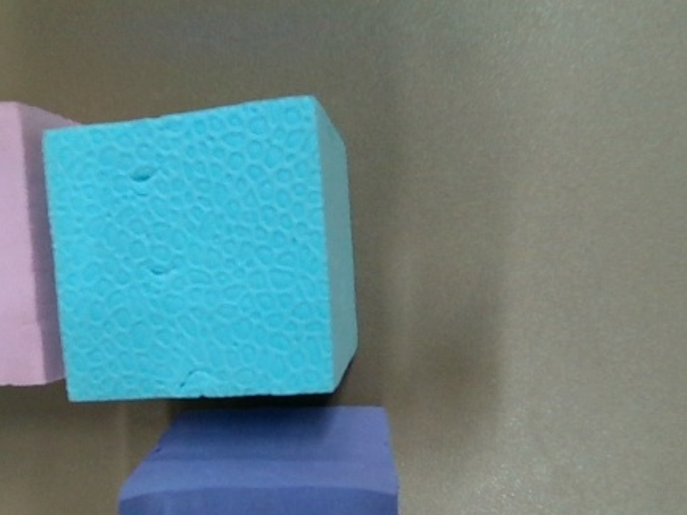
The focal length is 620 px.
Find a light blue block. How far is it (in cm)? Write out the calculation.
Pixel: (201, 226)
Opposite edges: (191, 114), (215, 396)
Span in pixels = √((215 - 191)² + (396 - 114)²) = 283 px
Real span ≈ 5.7 cm
Distance = focal length · real span / span in pixels = 620 · 5.7 / 283 = 12.5 cm
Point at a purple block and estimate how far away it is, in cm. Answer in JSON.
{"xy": [261, 512], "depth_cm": 12.3}
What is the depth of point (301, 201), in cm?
12.1
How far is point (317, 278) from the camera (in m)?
0.122
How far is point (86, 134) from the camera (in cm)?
12.7
